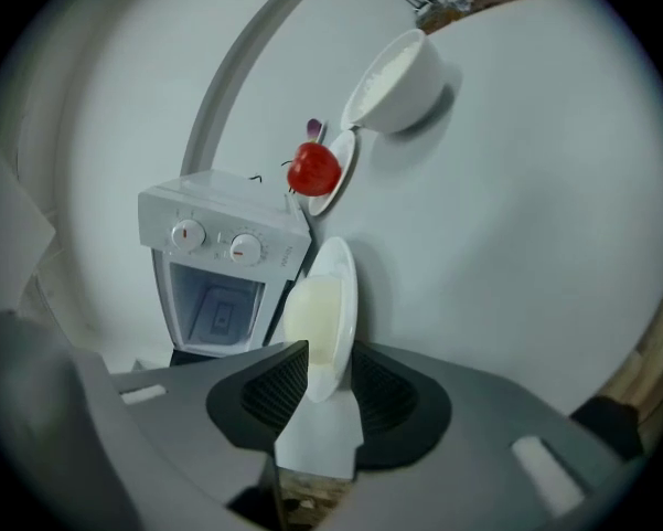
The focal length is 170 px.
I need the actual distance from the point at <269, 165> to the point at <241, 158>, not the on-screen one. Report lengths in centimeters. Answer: My estimate is 21.4cm.
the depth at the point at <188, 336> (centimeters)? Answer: Approximately 34.3cm.
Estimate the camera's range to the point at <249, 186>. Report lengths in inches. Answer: 12.3in, roughly.
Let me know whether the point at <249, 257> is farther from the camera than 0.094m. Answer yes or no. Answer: Yes
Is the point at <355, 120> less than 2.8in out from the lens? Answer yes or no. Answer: No
